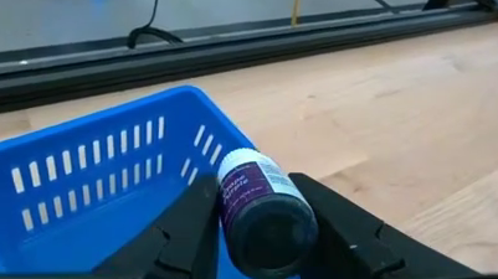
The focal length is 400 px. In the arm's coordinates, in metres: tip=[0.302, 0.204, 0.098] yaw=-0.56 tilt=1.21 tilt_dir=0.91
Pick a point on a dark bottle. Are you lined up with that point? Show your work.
Dark bottle: pixel (261, 215)
Spot straight below the gripper: (251, 186)
Gap right in the image ≈ -0.006 m (measured parallel to the ground, though from here the point appears right of the landing spot)
Gap up in the image ≈ -0.023 m
Image right, in the arm's axes = (cos(yaw), sin(yaw)) = (cos(-0.56), sin(-0.56)) = (0.847, -0.531)
Image up, in the arm's axes = (-sin(yaw), cos(yaw)) = (0.531, 0.847)
Move = gap right × image right + gap up × image up = -0.006 × (0.847, -0.531) + (-0.023) × (0.531, 0.847) = (-0.017, -0.016) m
Goal = tip + move = (0.302, 0.204) + (-0.017, -0.016) = (0.285, 0.188) m
Length of the move = √((-0.017)² + (-0.016)²) = 0.023 m
Lined up (within 0.02 m)? 0.023 ≥ 0.02, so no
